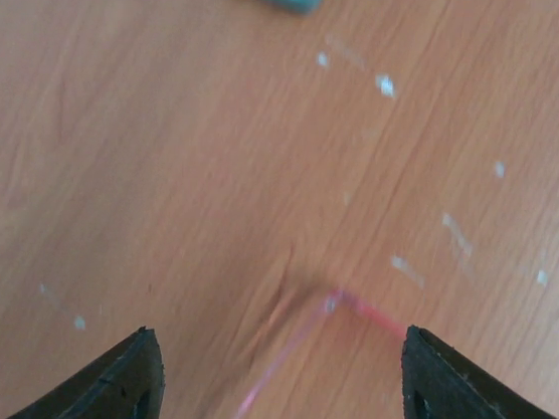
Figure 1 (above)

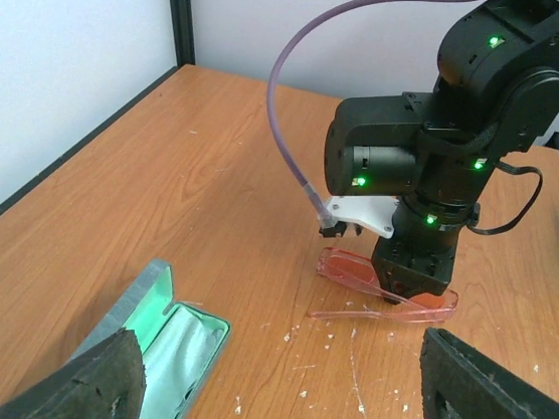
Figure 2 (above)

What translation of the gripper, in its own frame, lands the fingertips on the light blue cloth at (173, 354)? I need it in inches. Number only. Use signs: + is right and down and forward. [-3.9, +7.9, +7.9]
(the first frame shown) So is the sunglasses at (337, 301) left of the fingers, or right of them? right
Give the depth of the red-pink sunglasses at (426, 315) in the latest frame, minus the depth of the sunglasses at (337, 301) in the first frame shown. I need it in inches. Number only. 8.3
